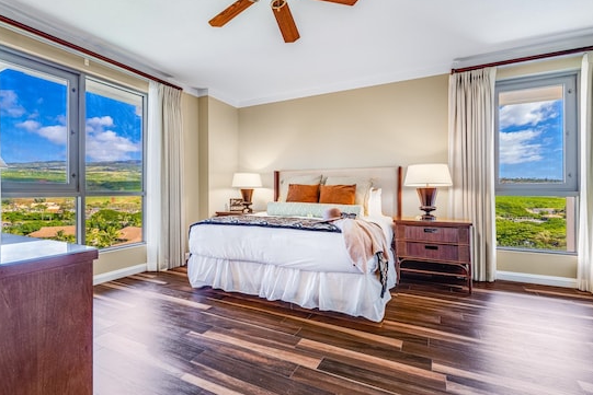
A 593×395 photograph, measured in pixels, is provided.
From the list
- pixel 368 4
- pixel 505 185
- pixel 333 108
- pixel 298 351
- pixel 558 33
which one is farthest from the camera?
pixel 333 108

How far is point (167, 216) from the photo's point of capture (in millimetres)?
3835

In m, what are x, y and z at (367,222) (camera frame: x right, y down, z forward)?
(0.64, 0.22, 2.76)

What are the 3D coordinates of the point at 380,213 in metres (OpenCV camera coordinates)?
(1.05, 0.20, 3.84)

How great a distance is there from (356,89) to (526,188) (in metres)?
2.32

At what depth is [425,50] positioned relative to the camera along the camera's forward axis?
10.8 ft

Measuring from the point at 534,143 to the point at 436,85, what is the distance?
1247 millimetres

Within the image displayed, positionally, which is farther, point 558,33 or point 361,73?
point 361,73

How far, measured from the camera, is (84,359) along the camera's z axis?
1.01 meters

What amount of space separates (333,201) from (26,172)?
10.4 ft

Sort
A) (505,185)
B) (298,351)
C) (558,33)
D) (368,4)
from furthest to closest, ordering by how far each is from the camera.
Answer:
1. (505,185)
2. (558,33)
3. (368,4)
4. (298,351)

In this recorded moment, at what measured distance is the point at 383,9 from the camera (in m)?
2.51

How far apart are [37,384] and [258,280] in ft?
6.43

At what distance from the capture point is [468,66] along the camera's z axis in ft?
11.5

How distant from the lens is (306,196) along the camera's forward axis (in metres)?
3.98

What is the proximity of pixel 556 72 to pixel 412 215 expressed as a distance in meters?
2.11

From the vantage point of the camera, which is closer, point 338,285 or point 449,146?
point 338,285

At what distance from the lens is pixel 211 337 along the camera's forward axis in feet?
6.84

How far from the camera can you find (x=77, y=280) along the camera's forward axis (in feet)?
3.23

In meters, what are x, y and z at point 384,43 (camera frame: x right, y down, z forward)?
(0.89, -1.58, 3.10)

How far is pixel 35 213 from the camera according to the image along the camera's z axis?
112 inches

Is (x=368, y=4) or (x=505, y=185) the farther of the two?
(x=505, y=185)

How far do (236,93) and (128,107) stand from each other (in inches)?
61.5
